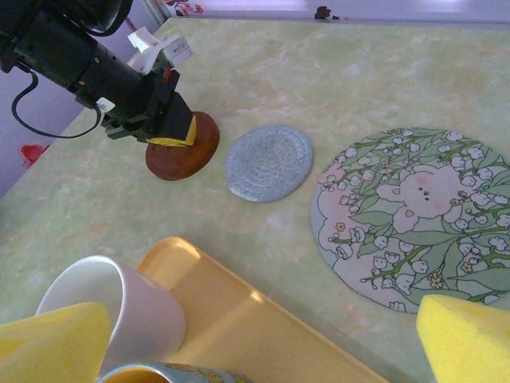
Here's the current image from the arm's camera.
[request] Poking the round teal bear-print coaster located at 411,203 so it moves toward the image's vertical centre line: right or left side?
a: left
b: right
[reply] b
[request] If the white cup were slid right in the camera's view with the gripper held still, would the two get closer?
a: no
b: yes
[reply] b
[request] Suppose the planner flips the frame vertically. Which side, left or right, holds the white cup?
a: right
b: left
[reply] b
